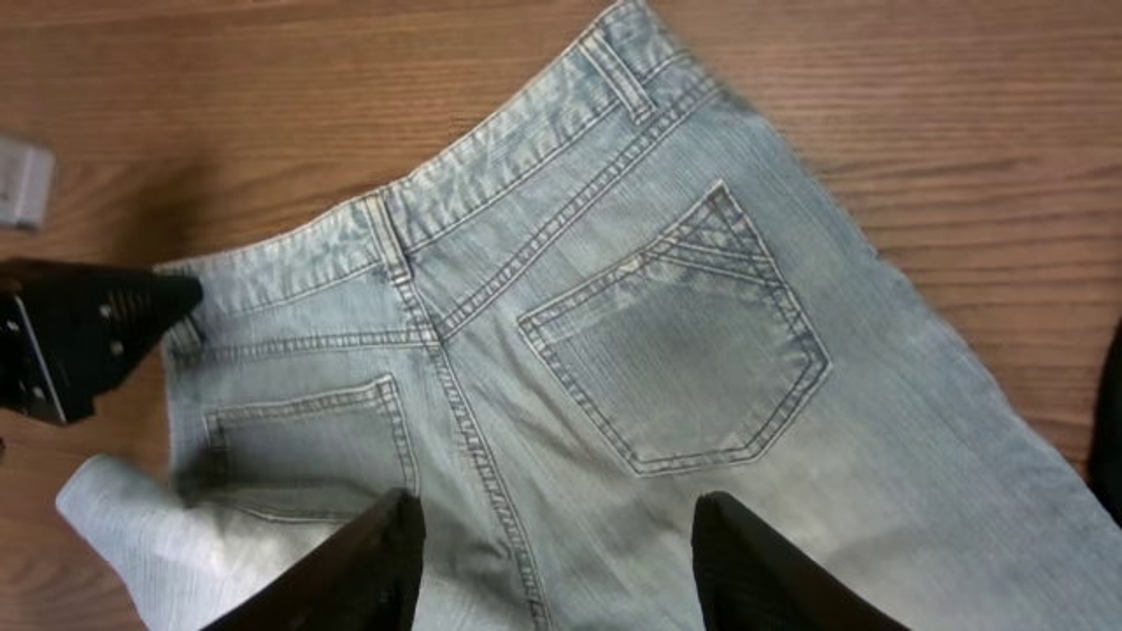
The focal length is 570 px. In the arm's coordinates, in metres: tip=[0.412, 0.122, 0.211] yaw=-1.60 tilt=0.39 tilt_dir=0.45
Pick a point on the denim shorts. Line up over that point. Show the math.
Denim shorts: at (589, 330)
Spot straight below the gripper: (634, 345)
Error right in the picture ≈ -0.024 m
Error up in the picture ≈ 0.007 m
Picture right, in the arm's axes = (cos(yaw), sin(yaw)) = (cos(-1.60), sin(-1.60)) = (-0.029, -1.000)
Picture up, in the arm's axes = (-sin(yaw), cos(yaw)) = (1.000, -0.029)
Move = error right × picture right + error up × picture up = -0.024 × (-0.029, -1.000) + 0.007 × (1.000, -0.029) = (0.008, 0.024) m
Goal = tip + move = (0.412, 0.122) + (0.008, 0.024) = (0.420, 0.146) m
Distance to move = √(0.008² + 0.024²) = 0.025 m
Lined up already (within 0.02 m)? 0.025 ≥ 0.02, so no
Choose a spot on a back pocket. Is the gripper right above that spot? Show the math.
Back pocket: at (679, 347)
Spot straight below the gripper: (634, 345)
Error right in the picture ≈ 0.024 m
Error up in the picture ≈ -0.001 m
Picture right, in the arm's axes = (cos(yaw), sin(yaw)) = (cos(-1.60), sin(-1.60)) = (-0.029, -1.000)
Picture up, in the arm's axes = (-sin(yaw), cos(yaw)) = (1.000, -0.029)
Move = error right × picture right + error up × picture up = 0.024 × (-0.029, -1.000) + (-0.001) × (1.000, -0.029) = (-0.002, -0.024) m
Goal = tip + move = (0.412, 0.122) + (-0.002, -0.024) = (0.410, 0.098) m
Distance to move = √((-0.002)² + (-0.024)²) = 0.024 m
Lined up (within 0.02 m)? 0.024 ≥ 0.02, so no
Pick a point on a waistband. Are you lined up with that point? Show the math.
Waistband: at (255, 277)
Spot straight below the gripper: (634, 345)
Error right in the picture ≈ -0.238 m
Error up in the picture ≈ 0.034 m
Picture right, in the arm's axes = (cos(yaw), sin(yaw)) = (cos(-1.60), sin(-1.60)) = (-0.029, -1.000)
Picture up, in the arm's axes = (-sin(yaw), cos(yaw)) = (1.000, -0.029)
Move = error right × picture right + error up × picture up = -0.238 × (-0.029, -1.000) + 0.034 × (1.000, -0.029) = (0.041, 0.237) m
Goal = tip + move = (0.412, 0.122) + (0.041, 0.237) = (0.453, 0.359) m
Distance to move = √(0.041² + 0.237²) = 0.241 m
Lined up (within 0.02 m)? 0.241 ≥ 0.02, so no
